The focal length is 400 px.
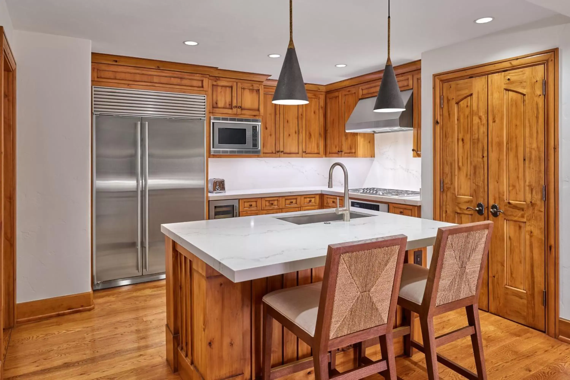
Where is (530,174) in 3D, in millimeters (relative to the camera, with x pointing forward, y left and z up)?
(3029, -1861, 121)

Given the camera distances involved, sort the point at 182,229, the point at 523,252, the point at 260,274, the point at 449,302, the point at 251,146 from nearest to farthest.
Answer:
the point at 260,274
the point at 449,302
the point at 182,229
the point at 523,252
the point at 251,146

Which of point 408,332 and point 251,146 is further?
point 251,146

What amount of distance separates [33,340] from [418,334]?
2724mm

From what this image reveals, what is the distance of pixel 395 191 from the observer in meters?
4.86

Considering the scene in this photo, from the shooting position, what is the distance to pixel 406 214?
404cm

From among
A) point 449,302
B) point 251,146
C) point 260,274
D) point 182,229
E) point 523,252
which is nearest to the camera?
point 260,274

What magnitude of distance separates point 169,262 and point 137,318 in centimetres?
111

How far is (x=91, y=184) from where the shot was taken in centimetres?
379

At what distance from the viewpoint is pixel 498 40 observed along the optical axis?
125 inches

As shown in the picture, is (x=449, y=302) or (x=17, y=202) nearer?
(x=449, y=302)

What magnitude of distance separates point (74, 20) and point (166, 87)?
129cm

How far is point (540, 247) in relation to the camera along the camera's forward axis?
2.99 metres

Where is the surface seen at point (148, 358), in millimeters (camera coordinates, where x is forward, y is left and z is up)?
(2594, 890, -1094)

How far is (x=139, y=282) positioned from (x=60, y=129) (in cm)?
171

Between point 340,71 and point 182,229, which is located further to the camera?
point 340,71

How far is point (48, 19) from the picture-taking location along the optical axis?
9.52 feet

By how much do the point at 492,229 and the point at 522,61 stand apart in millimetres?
1719

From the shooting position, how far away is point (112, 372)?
7.95 ft

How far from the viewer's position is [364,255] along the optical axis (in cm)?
159

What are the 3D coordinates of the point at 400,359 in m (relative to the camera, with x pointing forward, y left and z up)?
(2.56, -0.74, -1.09)

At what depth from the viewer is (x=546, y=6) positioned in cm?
225

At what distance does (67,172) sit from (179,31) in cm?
150
